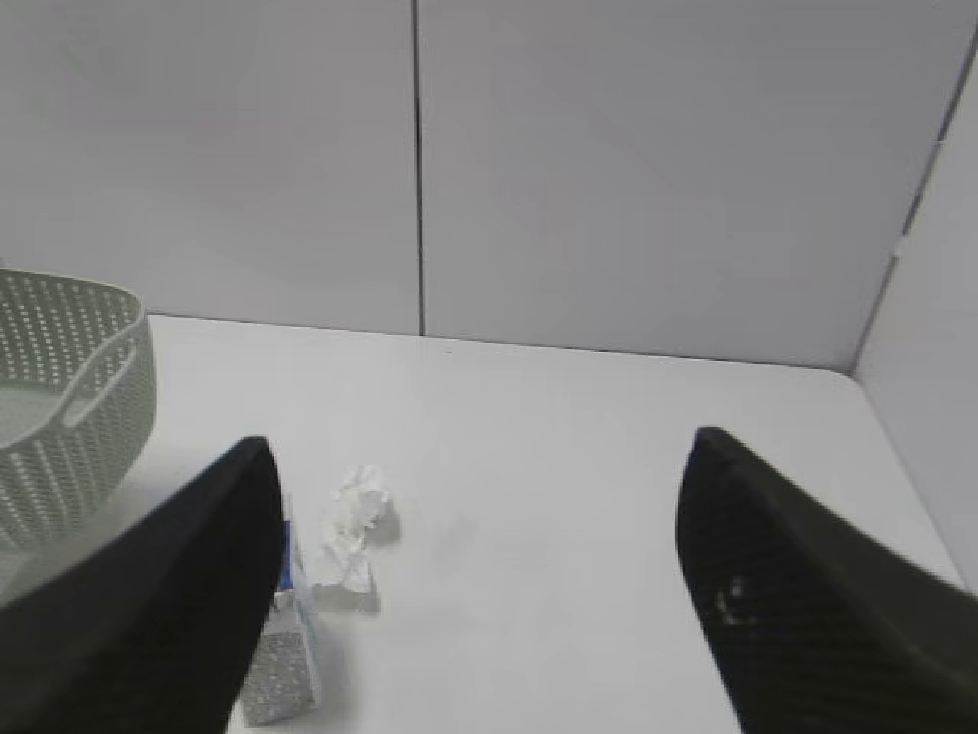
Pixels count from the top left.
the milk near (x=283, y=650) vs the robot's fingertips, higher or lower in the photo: lower
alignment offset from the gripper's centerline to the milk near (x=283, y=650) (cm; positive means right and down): (-9.2, 20.7)
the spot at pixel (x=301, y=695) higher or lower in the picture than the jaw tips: lower
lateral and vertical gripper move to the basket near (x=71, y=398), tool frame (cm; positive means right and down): (-19.1, 9.9)
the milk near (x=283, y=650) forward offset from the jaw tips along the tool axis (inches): 6.5
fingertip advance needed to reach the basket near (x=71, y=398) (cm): 21.8
